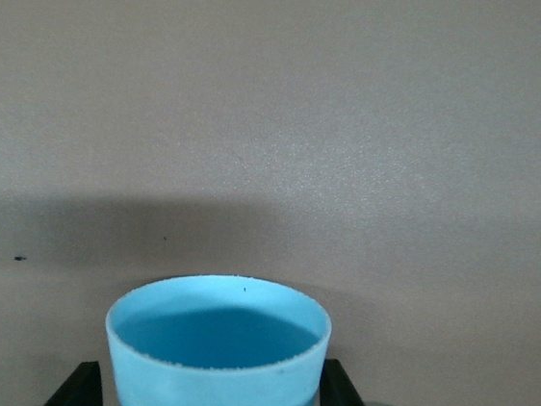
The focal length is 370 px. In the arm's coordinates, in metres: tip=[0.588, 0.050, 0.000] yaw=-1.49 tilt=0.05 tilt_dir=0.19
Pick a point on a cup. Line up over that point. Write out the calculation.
Cup: pixel (218, 355)
Where the gripper would land: (210, 367)
Gap right in the picture ~ 0.003 m
Gap up in the picture ~ 0.006 m
Picture right, in the arm's axes = (cos(yaw), sin(yaw)) = (cos(-1.49), sin(-1.49)) = (0.081, -0.997)
Picture up, in the arm's axes = (-sin(yaw), cos(yaw)) = (0.997, 0.081)
Move = gap right * picture right + gap up * picture up = 0.003 * (0.081, -0.997) + 0.006 * (0.997, 0.081) = (0.006, -0.003) m
New position = tip + move = (0.588, 0.050) + (0.006, -0.003) = (0.594, 0.047) m
Length of the move = sqrt(0.006**2 + (-0.003)**2) = 0.007 m
Lined up before the move (within 0.02 m)? 0.007 < 0.02, so yes
